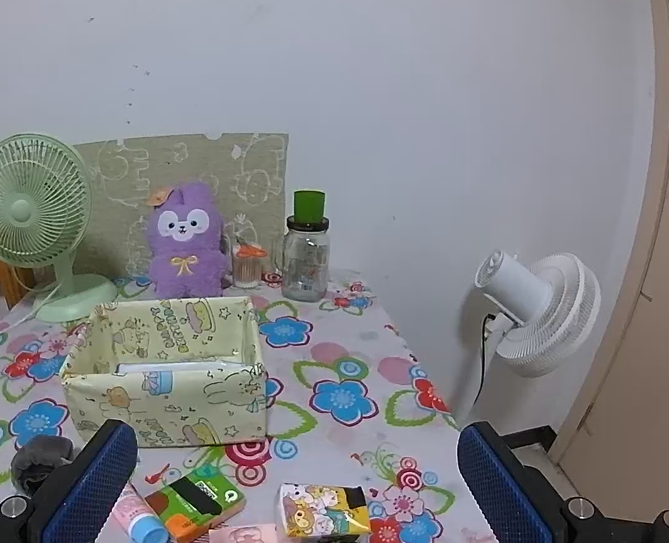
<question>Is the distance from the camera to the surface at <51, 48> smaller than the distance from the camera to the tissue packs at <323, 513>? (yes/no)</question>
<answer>No.</answer>
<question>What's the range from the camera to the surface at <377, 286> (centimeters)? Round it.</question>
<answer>Roughly 86 centimeters from the viewpoint.</answer>
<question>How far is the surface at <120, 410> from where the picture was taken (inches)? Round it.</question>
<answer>About 12 inches from the camera.</answer>
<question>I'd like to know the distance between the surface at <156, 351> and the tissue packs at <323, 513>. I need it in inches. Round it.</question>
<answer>I'd say 12 inches.</answer>
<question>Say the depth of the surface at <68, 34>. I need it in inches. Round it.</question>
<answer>20 inches.</answer>
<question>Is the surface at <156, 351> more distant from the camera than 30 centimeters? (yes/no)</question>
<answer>Yes.</answer>
